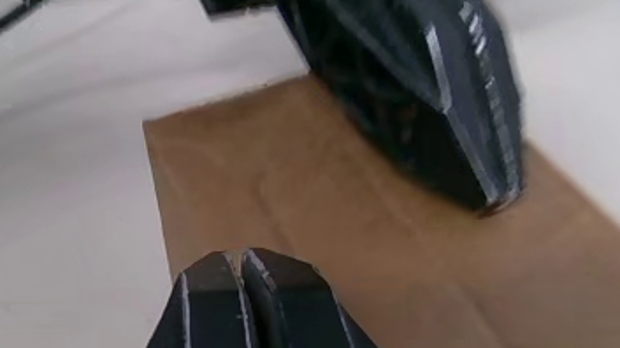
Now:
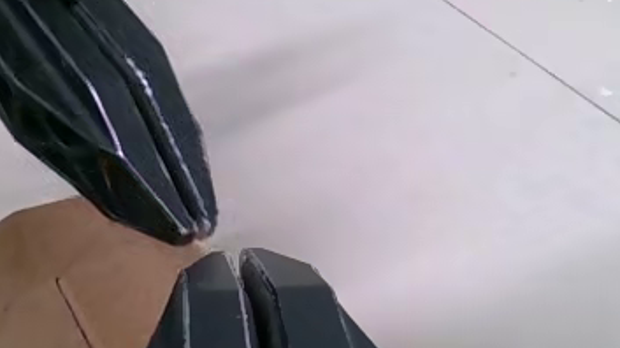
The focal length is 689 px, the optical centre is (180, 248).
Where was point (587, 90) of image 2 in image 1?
out of view
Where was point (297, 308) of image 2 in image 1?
on the gripper
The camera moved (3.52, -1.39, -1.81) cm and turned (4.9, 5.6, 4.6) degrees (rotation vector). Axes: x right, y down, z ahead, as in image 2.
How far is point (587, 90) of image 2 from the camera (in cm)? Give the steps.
Match in image 1: out of view, so can't triangulate
Estimated depth ≈ 27.8 cm
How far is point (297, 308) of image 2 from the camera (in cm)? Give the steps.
Match in image 1: it moves with the camera, so can't triangulate
Estimated depth ≈ 7.4 cm
